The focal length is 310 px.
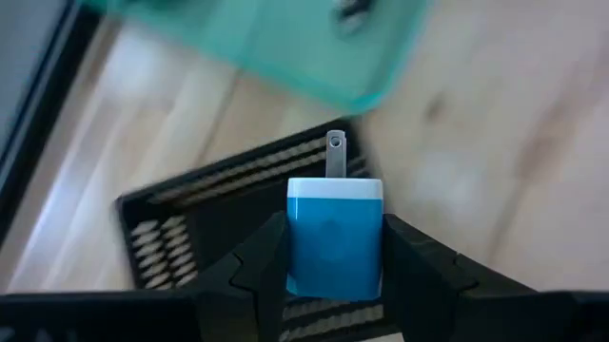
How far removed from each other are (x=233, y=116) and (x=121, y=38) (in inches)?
5.91

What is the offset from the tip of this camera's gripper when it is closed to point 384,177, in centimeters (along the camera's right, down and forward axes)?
(5.4, -1.7, 14.7)

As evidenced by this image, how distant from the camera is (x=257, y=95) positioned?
0.924 ft

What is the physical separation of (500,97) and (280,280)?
0.245 m

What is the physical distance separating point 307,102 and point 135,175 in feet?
0.592

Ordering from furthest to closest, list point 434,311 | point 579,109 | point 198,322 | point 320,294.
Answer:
point 579,109, point 320,294, point 434,311, point 198,322

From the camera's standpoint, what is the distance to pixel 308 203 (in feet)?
0.324

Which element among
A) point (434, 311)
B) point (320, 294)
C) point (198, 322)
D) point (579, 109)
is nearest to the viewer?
point (198, 322)

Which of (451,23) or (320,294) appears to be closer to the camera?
(320,294)

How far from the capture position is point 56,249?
0.976ft

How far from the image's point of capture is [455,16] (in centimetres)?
25.3

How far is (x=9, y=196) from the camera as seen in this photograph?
30.5 cm

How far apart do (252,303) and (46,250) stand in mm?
349

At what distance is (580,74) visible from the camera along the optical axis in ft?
0.756

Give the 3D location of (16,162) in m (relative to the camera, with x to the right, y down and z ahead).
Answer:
(-0.287, -0.012, 0.302)

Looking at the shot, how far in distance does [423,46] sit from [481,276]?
241 mm

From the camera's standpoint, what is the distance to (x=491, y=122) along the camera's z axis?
242 millimetres

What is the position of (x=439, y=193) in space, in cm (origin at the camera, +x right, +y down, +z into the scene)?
(10.6, 1.5, 24.7)

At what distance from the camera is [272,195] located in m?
0.272

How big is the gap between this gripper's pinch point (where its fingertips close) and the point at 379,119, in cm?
17.2

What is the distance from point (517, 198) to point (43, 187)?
0.429 meters

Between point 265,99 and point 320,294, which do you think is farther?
point 265,99

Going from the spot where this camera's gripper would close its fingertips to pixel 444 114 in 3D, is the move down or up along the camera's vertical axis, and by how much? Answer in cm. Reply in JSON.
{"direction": "up", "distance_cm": 6.8}

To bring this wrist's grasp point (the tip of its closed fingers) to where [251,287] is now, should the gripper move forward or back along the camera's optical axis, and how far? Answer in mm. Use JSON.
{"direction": "back", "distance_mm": 51}

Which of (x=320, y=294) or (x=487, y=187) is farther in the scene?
(x=487, y=187)

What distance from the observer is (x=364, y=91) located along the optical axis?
26.5cm

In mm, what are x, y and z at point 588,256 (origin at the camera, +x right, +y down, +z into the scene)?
(205, 60, 222)
